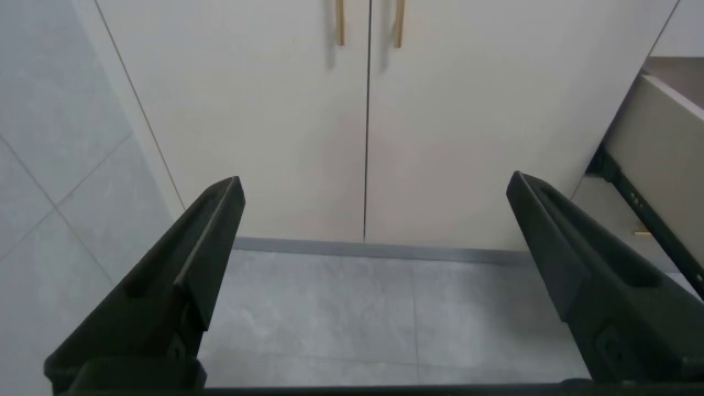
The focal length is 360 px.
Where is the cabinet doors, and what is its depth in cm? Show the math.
Position in the image: (363, 110)
Endpoints: (149, 120), (364, 120)
Apparent span = 364 - 149 = 215 px
Real span ≈ 38.3 cm
Distance from the camera = focal length · real span / apparent span = 360 · 38.3 / 215 = 64.1 cm
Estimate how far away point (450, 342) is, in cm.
79.5
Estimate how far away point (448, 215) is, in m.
0.772
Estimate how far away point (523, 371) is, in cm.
74.7
